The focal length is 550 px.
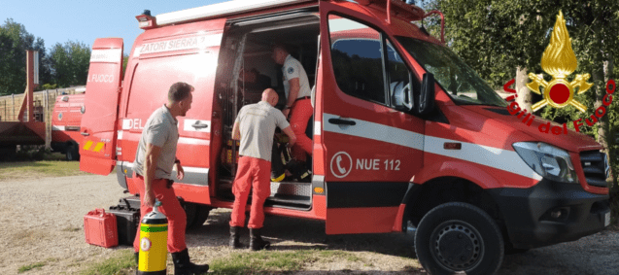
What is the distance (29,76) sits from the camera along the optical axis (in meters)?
18.0

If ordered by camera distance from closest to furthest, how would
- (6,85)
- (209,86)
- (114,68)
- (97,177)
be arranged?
(209,86), (114,68), (97,177), (6,85)

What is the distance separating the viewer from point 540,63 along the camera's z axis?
8.76 metres

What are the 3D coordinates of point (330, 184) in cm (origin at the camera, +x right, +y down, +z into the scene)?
(19, 42, 495)

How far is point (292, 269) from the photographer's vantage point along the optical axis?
5.16 m

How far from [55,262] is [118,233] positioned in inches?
32.3

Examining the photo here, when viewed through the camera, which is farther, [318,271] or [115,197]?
[115,197]

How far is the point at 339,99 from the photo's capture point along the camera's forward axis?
16.5ft

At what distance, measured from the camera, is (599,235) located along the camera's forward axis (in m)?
7.10

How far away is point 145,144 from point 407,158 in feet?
7.59

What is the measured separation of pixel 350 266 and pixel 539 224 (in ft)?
5.95

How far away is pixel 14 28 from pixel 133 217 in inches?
2582

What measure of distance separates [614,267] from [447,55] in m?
2.71

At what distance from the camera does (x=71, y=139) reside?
20.1 metres

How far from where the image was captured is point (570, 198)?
4.30 meters

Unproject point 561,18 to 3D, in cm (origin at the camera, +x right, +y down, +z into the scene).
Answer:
(359, -169, 786)

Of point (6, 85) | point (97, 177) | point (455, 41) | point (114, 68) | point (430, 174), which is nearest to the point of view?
point (430, 174)

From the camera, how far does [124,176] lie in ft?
22.5

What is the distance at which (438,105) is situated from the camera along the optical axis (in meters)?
4.87

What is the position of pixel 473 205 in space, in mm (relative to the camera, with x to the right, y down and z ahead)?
(1394, 578, 4655)

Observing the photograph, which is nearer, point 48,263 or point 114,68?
point 48,263

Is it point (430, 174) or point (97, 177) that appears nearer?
point (430, 174)

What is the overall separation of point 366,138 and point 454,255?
4.14ft
